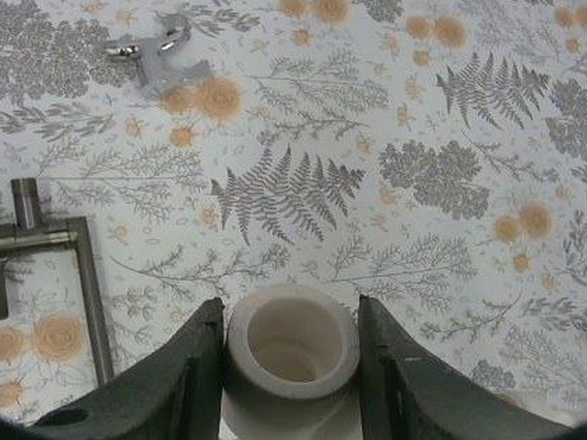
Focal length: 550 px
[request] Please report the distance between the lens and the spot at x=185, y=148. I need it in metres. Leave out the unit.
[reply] 0.520
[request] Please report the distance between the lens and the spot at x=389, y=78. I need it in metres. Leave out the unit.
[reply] 0.601
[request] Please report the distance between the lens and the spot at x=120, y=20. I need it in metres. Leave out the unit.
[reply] 0.540
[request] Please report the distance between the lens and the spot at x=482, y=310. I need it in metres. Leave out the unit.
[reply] 0.554
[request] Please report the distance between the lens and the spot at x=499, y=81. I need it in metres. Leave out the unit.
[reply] 0.640
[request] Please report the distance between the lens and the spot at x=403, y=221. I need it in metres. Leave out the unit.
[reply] 0.558
